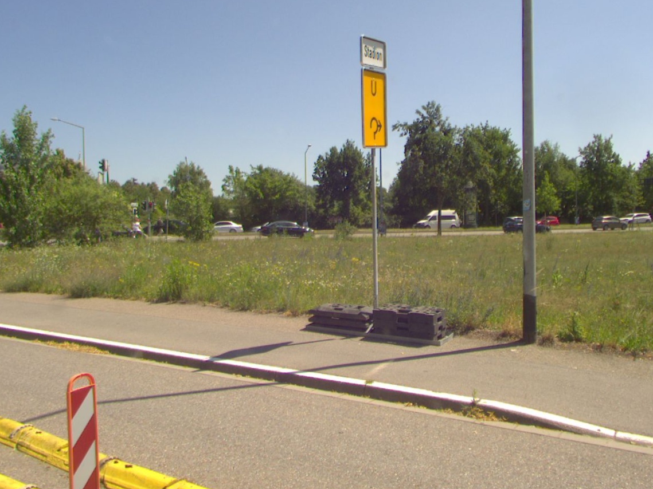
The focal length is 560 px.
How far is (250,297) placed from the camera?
29.7 feet

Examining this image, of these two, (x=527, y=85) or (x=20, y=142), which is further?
(x=20, y=142)

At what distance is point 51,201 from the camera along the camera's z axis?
85.4 feet

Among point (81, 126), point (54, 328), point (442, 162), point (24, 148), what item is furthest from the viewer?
point (81, 126)

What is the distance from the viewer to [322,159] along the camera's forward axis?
7065 centimetres

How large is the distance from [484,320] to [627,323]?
1.68m

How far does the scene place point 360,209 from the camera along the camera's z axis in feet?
251

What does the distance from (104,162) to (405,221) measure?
4493cm

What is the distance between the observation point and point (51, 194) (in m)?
27.3

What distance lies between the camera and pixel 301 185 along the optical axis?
75545 mm

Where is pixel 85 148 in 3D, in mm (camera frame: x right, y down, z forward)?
(-21777, -8375, 51055)

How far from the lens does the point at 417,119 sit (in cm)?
4573

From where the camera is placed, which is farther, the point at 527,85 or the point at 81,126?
the point at 81,126

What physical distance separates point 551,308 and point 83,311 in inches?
289

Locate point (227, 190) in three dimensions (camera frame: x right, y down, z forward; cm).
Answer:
(-1232, -649, 7026)

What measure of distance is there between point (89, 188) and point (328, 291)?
1985 centimetres

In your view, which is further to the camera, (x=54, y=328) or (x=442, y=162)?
(x=442, y=162)

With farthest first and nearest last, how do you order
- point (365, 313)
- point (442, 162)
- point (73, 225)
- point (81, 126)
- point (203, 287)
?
1. point (81, 126)
2. point (442, 162)
3. point (73, 225)
4. point (203, 287)
5. point (365, 313)

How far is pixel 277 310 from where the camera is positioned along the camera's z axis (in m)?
8.71

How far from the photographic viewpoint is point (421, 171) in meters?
42.7

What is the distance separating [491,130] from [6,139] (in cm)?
6011

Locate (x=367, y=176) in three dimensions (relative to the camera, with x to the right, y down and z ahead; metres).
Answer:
(5.21, -8.34, 71.67)

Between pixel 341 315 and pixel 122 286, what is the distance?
557cm
